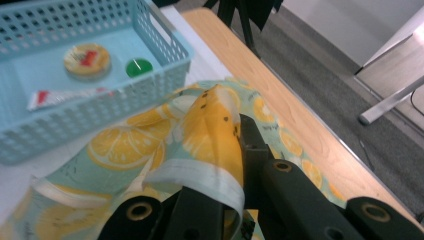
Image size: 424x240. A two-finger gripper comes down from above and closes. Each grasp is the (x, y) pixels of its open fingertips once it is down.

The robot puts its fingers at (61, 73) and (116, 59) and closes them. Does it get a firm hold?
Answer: Yes

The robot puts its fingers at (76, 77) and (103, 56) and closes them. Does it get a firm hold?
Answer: No

